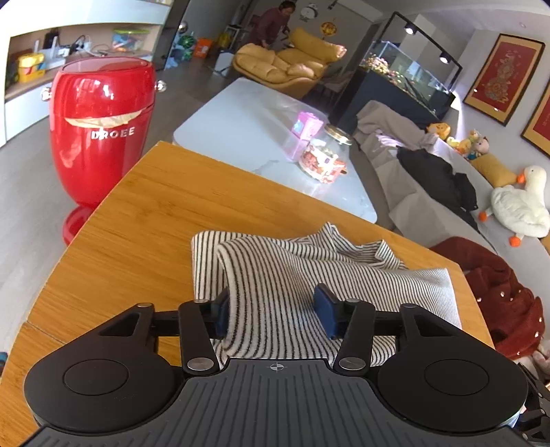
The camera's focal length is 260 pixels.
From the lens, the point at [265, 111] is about 39 in away.
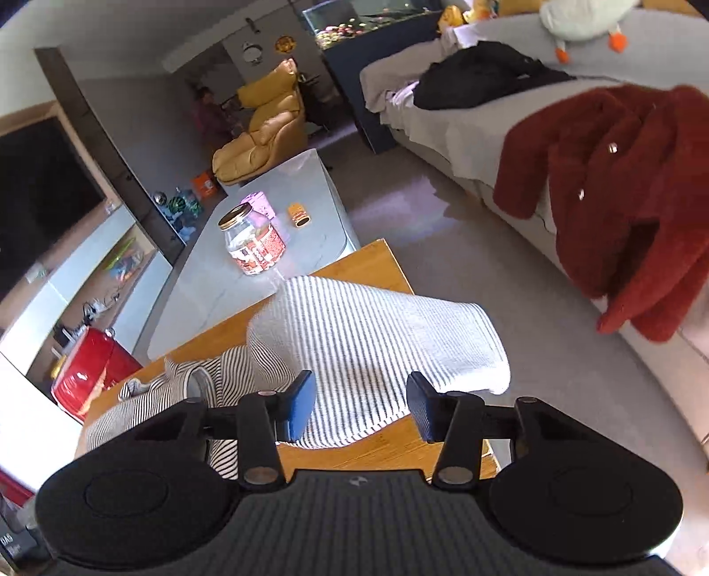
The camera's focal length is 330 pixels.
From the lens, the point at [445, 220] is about 51 in away.
